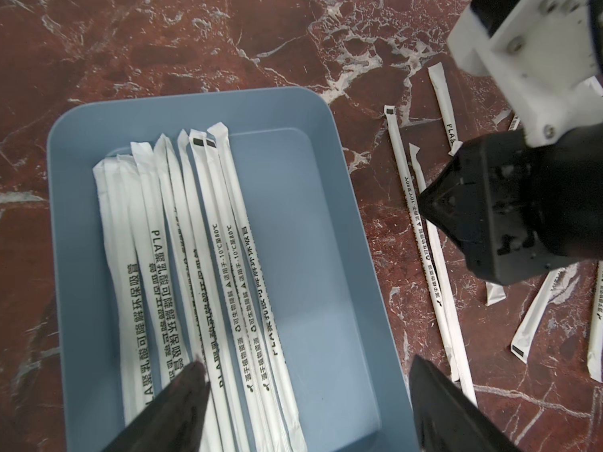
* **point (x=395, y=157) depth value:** 25.3 cm
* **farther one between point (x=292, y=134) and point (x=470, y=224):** point (x=292, y=134)
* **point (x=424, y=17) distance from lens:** 30.1 cm
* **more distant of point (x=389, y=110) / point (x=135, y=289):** point (x=389, y=110)
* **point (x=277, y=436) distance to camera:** 18.3 cm
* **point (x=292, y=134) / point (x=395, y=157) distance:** 10.0 cm
